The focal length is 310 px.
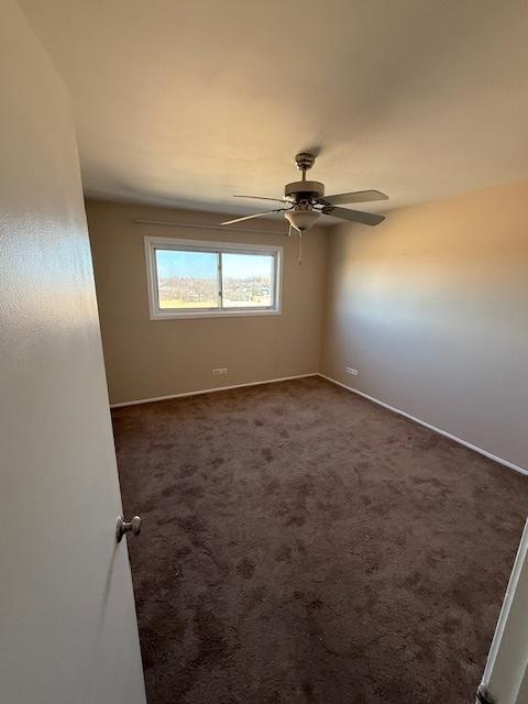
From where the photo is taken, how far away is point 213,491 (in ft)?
7.78

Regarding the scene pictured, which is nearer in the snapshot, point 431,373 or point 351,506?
point 351,506

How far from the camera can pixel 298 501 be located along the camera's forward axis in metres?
2.28

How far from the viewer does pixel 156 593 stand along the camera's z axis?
160 cm

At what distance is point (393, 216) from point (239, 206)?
176cm

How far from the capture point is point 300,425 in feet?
11.2

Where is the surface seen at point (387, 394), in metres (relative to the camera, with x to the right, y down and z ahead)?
(1.54, 0.53, 3.85)

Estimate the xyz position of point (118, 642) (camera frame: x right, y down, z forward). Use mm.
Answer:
(-386, 770, 817)

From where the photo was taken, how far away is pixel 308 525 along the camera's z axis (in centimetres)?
205

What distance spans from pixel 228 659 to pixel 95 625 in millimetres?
1001

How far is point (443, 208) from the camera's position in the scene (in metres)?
3.03

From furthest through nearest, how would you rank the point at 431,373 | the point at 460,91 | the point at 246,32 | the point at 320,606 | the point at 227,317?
the point at 227,317 → the point at 431,373 → the point at 320,606 → the point at 460,91 → the point at 246,32

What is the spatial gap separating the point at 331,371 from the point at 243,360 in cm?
140

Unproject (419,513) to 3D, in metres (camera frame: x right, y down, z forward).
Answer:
(1.09, 1.13, 2.17)

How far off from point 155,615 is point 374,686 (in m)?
1.01

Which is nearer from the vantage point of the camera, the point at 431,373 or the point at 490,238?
the point at 490,238

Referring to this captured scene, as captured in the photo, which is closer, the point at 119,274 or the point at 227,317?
the point at 119,274

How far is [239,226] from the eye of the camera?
3.92 m

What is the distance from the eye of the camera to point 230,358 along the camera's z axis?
170 inches

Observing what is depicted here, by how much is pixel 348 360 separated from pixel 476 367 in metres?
1.74

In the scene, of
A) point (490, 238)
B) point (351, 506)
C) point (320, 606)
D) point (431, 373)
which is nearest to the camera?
point (320, 606)

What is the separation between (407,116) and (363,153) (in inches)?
18.6

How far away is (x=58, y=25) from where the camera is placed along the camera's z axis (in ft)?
3.29
